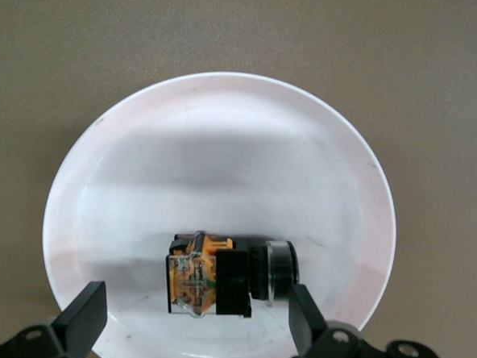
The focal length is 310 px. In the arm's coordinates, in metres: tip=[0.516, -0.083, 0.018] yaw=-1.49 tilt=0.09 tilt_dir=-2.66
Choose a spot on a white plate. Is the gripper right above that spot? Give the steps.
White plate: at (203, 143)
Where the gripper would land: (200, 291)
Error right in the image ~ 0.003 m
Error up in the image ~ 0.076 m
Image right, in the arm's axes = (cos(yaw), sin(yaw)) = (cos(-1.49), sin(-1.49)) = (0.081, -0.997)
Image up, in the arm's axes = (-sin(yaw), cos(yaw)) = (0.997, 0.081)
Move = error right * image right + error up * image up = 0.003 * (0.081, -0.997) + 0.076 * (0.997, 0.081) = (0.076, 0.003) m
Target = tip + move = (0.516, -0.083) + (0.076, 0.003) = (0.592, -0.080) m
Distance to move = sqrt(0.076**2 + 0.003**2) = 0.076 m
Lined up (within 0.02 m)? 0.076 >= 0.02, so no
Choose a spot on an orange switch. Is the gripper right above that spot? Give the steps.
Orange switch: at (219, 276)
Where the gripper would land: (200, 291)
Error right in the image ~ 0.010 m
Error up in the image ~ 0.012 m
Image right, in the arm's axes = (cos(yaw), sin(yaw)) = (cos(-1.49), sin(-1.49)) = (0.081, -0.997)
Image up, in the arm's axes = (-sin(yaw), cos(yaw)) = (0.997, 0.081)
Move = error right * image right + error up * image up = 0.010 * (0.081, -0.997) + 0.012 * (0.997, 0.081) = (0.013, -0.009) m
Target = tip + move = (0.516, -0.083) + (0.013, -0.009) = (0.529, -0.092) m
Distance to move = sqrt(0.013**2 + (-0.009)**2) = 0.016 m
Lined up (within 0.02 m)? 0.016 < 0.02, so yes
